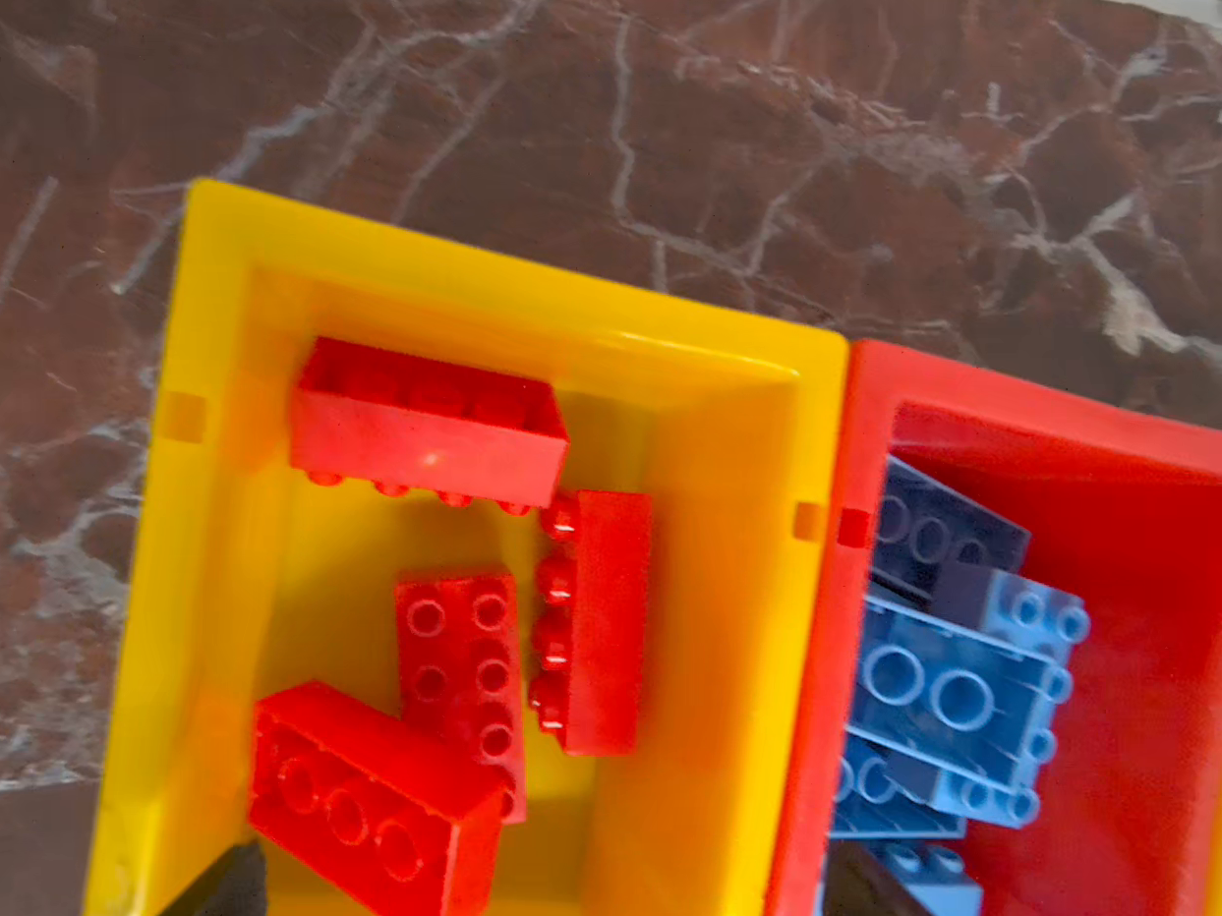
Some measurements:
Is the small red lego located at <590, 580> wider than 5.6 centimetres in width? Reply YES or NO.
NO
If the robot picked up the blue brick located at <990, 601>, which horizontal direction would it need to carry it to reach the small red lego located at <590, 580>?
left
